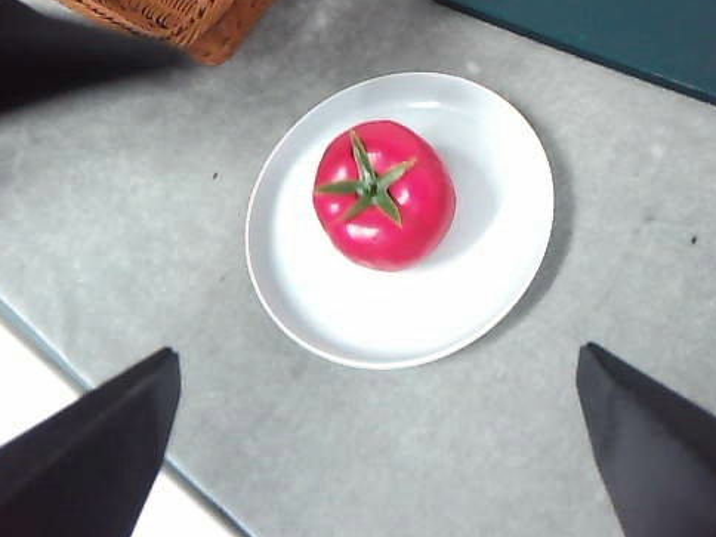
Input: Is the pale round plate at [500, 225] too wide for fingers limited to a 440 millimetres opening? Answer in JSON.
Output: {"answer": false}
Input: Against the pale round plate at [500, 225], is the tomato at [382, 197] positioned right or left in this shot? Answer in JSON.
Output: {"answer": "left"}
